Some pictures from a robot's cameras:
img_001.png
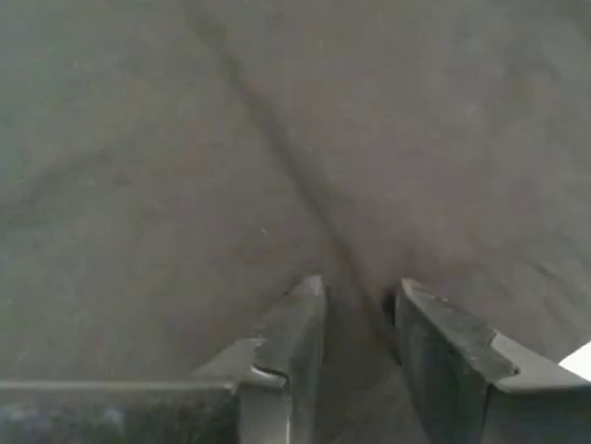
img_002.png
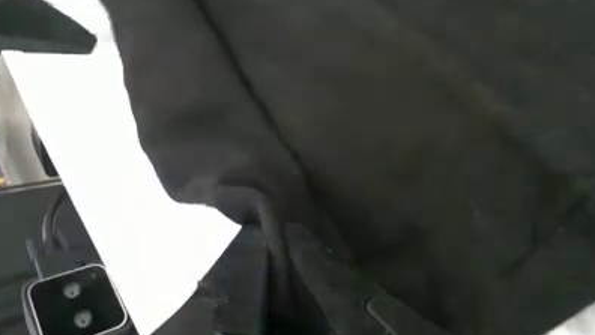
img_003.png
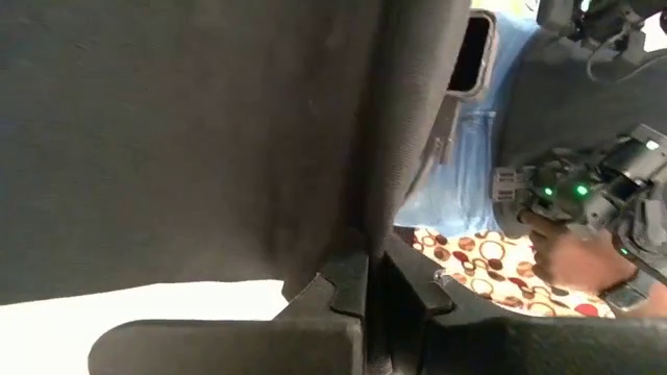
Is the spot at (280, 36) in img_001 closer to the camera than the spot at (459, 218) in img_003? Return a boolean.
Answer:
True
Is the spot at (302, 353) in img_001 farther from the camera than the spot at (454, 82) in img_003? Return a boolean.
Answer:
False
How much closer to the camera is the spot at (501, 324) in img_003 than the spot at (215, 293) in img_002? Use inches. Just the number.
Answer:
1.4
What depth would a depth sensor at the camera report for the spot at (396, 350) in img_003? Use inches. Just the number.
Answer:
3.0
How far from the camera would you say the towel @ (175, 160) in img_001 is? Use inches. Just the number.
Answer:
4.7
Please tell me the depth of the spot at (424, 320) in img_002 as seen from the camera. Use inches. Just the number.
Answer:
2.7
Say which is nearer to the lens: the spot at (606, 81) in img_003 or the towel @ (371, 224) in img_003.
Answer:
towel @ (371, 224) in img_003
